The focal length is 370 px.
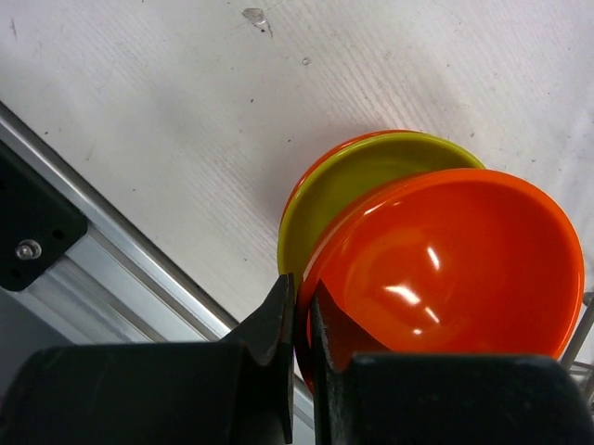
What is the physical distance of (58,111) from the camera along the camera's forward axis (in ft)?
0.681

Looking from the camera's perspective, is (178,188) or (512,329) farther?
(178,188)

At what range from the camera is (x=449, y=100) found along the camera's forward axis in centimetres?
22.0

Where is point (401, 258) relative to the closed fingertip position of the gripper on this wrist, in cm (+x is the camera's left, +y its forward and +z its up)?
(-4.6, 1.8, 0.4)

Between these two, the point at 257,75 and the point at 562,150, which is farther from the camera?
the point at 562,150

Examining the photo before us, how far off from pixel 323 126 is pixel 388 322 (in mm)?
120

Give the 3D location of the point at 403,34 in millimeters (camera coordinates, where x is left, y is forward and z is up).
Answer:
(-56, 206, 110)

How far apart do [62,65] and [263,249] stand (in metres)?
0.156

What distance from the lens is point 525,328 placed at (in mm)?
150

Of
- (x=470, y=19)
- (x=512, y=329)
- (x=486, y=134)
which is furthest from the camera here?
(x=486, y=134)

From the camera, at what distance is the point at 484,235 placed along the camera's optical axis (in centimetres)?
15.5

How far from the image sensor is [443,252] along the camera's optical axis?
165mm

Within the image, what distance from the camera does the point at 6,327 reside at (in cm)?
24.5

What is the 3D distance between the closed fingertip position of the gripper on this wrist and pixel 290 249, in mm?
28

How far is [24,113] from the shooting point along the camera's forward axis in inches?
8.14

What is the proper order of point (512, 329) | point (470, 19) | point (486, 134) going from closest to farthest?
point (512, 329) < point (470, 19) < point (486, 134)

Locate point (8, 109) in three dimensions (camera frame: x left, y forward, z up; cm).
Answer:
(16.9, 20.6, 6.8)

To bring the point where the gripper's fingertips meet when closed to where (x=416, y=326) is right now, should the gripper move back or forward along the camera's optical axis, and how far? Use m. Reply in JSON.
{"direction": "forward", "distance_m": 0.023}

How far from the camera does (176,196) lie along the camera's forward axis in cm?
22.8

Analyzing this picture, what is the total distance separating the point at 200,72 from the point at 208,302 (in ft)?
0.486

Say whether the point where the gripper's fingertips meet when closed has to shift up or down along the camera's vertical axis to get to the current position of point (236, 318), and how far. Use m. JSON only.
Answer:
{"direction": "down", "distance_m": 0.046}

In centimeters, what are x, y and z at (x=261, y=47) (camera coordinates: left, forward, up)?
(2.4, 20.4, 10.1)

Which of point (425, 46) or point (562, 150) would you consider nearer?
point (425, 46)

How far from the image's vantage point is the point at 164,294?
245mm

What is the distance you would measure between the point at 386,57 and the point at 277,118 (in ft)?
0.235

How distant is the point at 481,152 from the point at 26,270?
29.6 centimetres

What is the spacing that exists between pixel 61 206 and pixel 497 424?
0.245 meters
